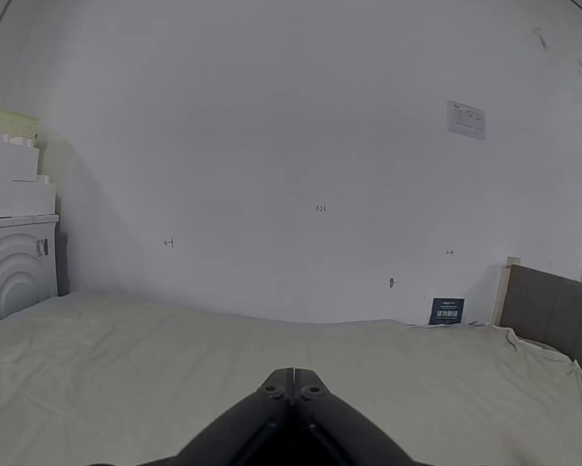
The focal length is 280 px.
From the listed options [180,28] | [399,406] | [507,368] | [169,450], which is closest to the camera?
[169,450]

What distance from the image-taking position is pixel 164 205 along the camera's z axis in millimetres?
1158

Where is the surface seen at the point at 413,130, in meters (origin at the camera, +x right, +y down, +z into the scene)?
(0.536, -0.457, 1.122)

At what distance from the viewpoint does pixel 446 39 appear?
108.2 centimetres

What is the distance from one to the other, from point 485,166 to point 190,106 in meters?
1.386

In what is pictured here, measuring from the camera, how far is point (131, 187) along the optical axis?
115.5 centimetres

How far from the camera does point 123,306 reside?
0.996 m

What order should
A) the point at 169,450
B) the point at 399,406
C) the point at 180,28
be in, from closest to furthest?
the point at 169,450 < the point at 399,406 < the point at 180,28

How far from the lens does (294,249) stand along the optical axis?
45.64 inches

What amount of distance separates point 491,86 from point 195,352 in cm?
175.5

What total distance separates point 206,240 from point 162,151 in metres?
0.449

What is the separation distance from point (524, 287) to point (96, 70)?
232.8 cm

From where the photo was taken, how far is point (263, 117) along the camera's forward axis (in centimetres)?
112.8

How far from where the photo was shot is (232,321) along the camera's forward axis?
41.04 inches

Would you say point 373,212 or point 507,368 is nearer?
point 507,368

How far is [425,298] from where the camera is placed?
116.3cm

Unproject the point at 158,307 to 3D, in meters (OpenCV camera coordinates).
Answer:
(-0.550, 0.302, 1.064)

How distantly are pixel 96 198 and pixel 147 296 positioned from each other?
54.1 centimetres

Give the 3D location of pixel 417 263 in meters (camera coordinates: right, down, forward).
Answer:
(0.556, 0.128, 1.156)

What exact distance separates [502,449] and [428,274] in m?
0.869

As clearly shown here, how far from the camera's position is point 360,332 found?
101.2 cm

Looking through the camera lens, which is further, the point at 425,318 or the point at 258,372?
the point at 425,318

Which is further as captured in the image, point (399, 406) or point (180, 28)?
point (180, 28)
